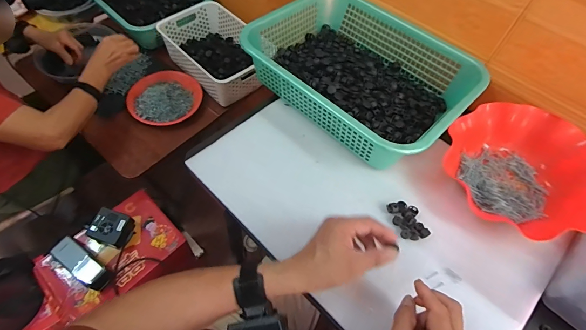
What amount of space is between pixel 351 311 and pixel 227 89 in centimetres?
61.3

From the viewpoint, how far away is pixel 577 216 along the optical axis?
54.8cm

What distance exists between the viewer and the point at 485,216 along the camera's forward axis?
1.666 feet

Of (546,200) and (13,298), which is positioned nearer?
(546,200)

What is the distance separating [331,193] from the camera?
1.914 ft

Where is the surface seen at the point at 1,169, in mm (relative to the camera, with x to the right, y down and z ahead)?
(-754, 13, 830)

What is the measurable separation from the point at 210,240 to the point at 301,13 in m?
0.890

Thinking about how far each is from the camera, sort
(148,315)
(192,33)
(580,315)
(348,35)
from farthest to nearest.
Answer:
1. (192,33)
2. (348,35)
3. (580,315)
4. (148,315)

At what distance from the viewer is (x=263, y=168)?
59.7 centimetres

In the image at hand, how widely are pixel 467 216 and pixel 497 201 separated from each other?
48 millimetres

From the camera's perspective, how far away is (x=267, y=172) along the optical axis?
596mm

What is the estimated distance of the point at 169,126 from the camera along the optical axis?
86.8cm

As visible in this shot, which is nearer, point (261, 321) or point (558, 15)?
point (261, 321)

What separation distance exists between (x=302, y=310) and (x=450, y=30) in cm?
57.5

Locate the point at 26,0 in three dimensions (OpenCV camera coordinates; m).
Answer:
(-0.577, -0.355, 0.697)

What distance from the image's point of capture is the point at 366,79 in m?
0.665

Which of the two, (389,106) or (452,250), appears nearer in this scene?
(452,250)

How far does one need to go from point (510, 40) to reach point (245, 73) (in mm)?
559

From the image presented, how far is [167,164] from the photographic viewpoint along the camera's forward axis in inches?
49.66

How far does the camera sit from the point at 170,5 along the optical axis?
107.5 centimetres

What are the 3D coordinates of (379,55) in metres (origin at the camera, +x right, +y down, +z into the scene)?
(0.187, -0.240, 0.748)

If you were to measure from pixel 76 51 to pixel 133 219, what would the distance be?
1.617ft

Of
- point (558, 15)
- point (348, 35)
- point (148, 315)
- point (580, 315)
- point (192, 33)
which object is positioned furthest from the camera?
point (192, 33)
